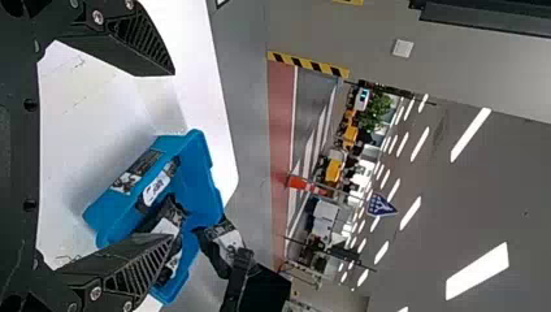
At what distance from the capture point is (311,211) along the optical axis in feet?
23.653

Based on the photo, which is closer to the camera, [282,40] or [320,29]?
[320,29]

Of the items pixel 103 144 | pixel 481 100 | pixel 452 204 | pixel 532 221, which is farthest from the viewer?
pixel 452 204

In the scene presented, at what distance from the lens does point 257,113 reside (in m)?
3.061

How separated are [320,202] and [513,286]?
14.377 ft

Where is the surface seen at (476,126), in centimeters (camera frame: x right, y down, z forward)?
(293.2, -41.4, 407.7)

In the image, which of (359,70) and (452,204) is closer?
(359,70)

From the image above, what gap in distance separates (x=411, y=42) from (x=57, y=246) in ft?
7.794

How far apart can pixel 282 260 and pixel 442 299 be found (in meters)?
3.925

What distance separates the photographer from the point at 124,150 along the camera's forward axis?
446 millimetres

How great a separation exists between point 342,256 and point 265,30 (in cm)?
558.6

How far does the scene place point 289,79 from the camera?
11.674 ft

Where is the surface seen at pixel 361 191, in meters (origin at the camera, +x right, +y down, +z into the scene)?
(2.156, 0.922, 7.042)

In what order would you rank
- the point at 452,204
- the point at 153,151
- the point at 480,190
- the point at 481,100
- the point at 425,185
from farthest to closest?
1. the point at 425,185
2. the point at 452,204
3. the point at 480,190
4. the point at 481,100
5. the point at 153,151

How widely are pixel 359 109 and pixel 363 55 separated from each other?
15.967 ft

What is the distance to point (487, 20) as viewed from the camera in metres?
1.295

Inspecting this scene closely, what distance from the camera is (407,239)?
4.946 m

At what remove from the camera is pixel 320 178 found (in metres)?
7.212

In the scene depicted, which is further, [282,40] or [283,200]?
[283,200]

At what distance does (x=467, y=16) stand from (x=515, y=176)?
2678mm

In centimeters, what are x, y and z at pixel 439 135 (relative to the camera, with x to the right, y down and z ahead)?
(293.5, -34.3, 500.1)

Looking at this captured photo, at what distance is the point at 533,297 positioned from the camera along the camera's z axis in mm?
2467

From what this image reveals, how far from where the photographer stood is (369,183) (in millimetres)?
6979
